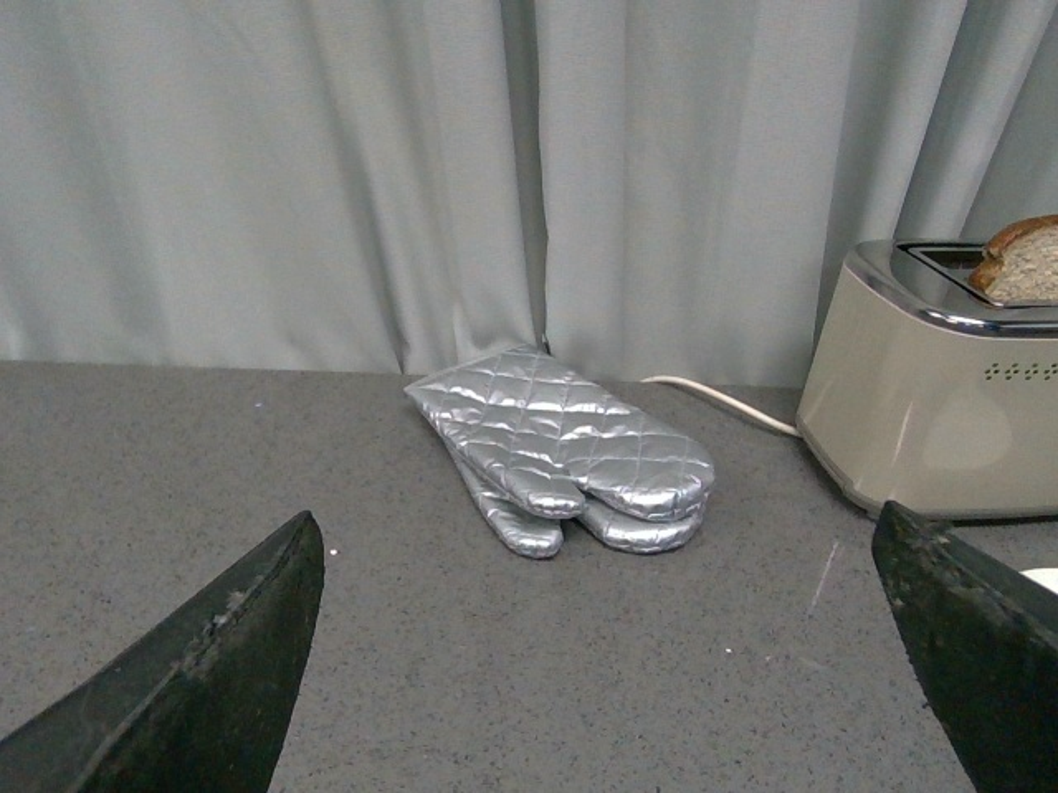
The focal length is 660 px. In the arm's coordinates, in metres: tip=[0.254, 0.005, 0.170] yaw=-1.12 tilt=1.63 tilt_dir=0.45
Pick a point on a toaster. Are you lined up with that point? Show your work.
Toaster: at (928, 412)
Going straight down, the gripper lands: below the picture
Gap right in the picture ≈ 0.272 m
Gap up in the picture ≈ 0.323 m
Picture right, in the arm's axes = (cos(yaw), sin(yaw)) = (cos(-1.12), sin(-1.12)) = (0.436, -0.900)
Picture up, in the arm's axes = (-sin(yaw), cos(yaw)) = (0.900, 0.436)
Move = gap right * picture right + gap up * picture up = 0.272 * (0.436, -0.900) + 0.323 * (0.900, 0.436) = (0.409, -0.104) m
New position = tip + move = (0.254, 0.005) + (0.409, -0.104) = (0.663, -0.099) m
Distance to move = sqrt(0.409^2 + (-0.104)^2) = 0.422 m
Lined up (within 0.02 m)? 0.422 >= 0.02, so no
